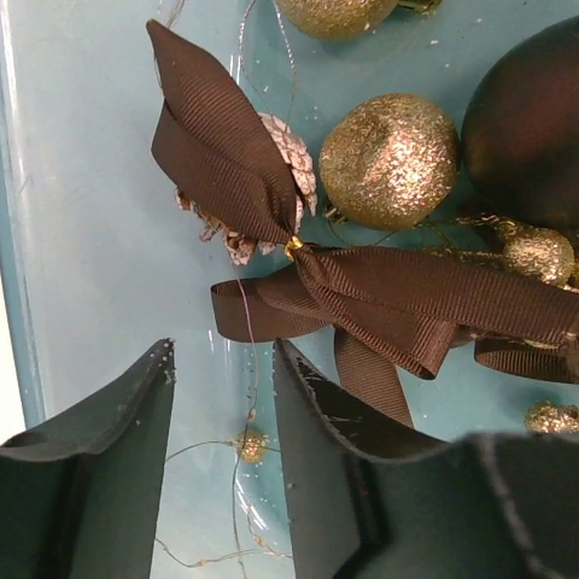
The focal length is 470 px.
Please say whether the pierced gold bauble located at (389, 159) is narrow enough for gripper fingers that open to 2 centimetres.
No
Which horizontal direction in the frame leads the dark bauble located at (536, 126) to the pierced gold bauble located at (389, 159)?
left
